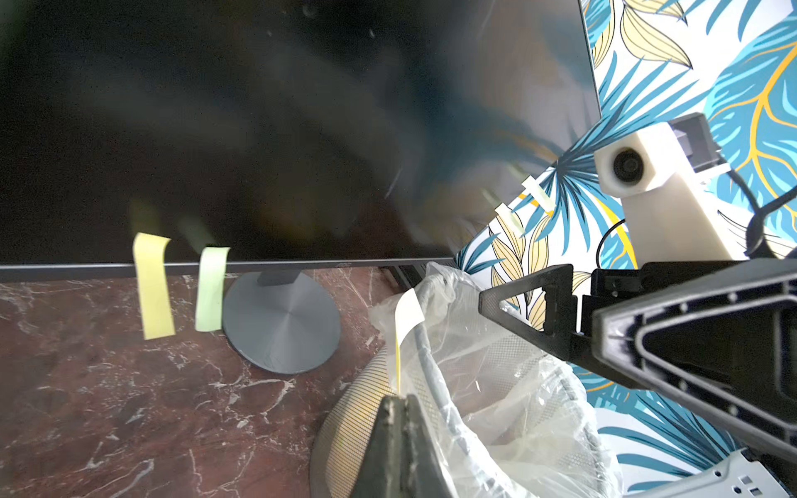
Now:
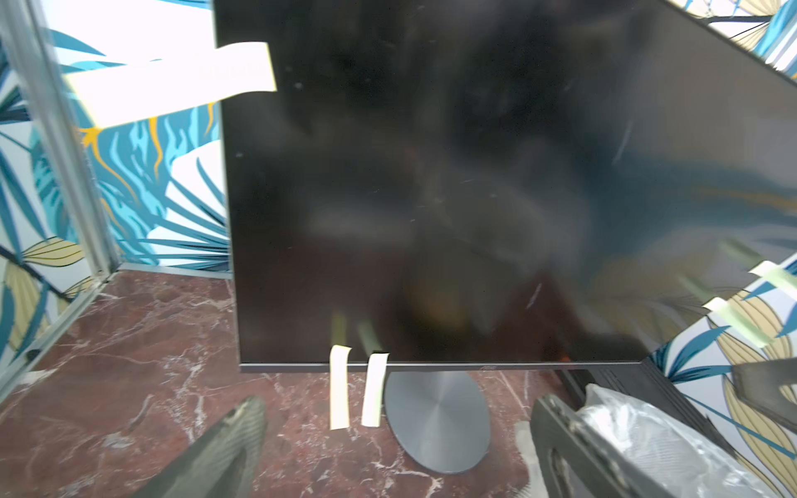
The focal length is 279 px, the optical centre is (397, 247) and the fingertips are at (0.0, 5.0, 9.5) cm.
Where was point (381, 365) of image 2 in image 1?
[219, 263]
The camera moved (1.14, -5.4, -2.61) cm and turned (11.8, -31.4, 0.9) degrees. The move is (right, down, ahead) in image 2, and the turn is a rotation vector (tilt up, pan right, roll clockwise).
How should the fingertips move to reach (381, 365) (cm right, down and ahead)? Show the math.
Same point in image 1: (219, 263)
Lens distortion: small, but non-square pixels can throw off triangulation
Depth ≈ 32.0 cm
Right of the camera ≈ -1.9 cm
Down from the camera ≈ 12.7 cm
Offset = (right, down, depth) - fingertips = (-1.9, 12.7, 32.0) - (0.0, 5.0, 9.5) = (-1.9, 7.7, 22.5) cm
Between the fingers? no
